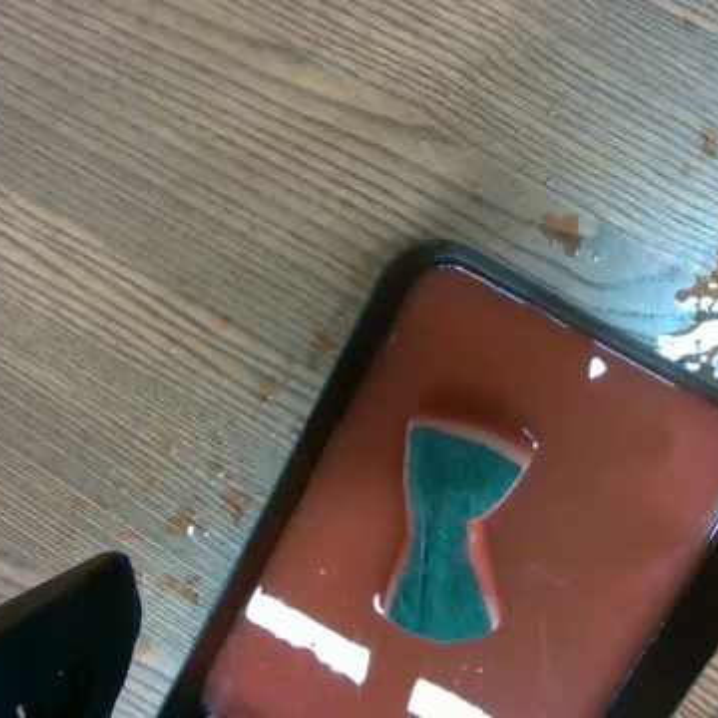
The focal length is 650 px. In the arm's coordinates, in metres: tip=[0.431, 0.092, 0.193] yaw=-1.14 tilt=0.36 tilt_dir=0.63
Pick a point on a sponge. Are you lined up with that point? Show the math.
Sponge: at (465, 461)
Spot straight below the gripper: (484, 393)
Offset right in the image ≈ -0.006 m
Offset up in the image ≈ -0.023 m
Image right, in the arm's axes = (cos(yaw), sin(yaw)) = (cos(-1.14), sin(-1.14)) = (0.418, -0.909)
Image up, in the arm's axes = (-sin(yaw), cos(yaw)) = (0.909, 0.418)
Move = offset right · image right + offset up · image up = -0.006 · (0.418, -0.909) + (-0.023) · (0.909, 0.418) = (-0.023, -0.004) m
Goal = tip + move = (0.431, 0.092) + (-0.023, -0.004) = (0.408, 0.088) m
Length of the move = √((-0.023)² + (-0.004)²) = 0.023 m
Lined up (within 0.02 m)? 0.023 ≥ 0.02, so no
